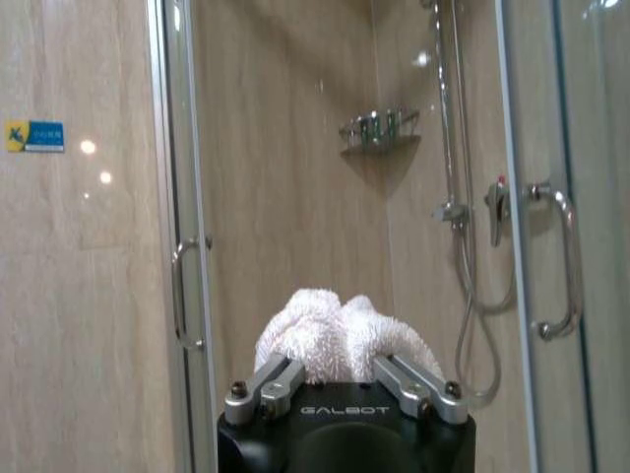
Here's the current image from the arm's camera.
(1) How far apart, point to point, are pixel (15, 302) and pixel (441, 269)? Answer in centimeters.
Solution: I'd say 122.7 centimeters.
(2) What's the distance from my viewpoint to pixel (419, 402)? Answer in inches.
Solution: 4.8 inches or so.
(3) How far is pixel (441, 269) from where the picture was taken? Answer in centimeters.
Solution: It's 109.5 centimeters away.
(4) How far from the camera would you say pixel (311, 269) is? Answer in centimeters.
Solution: It's 117.1 centimeters away.
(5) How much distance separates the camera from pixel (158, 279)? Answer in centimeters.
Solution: Roughly 94.9 centimeters.
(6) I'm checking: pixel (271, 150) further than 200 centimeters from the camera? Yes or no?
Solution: No.
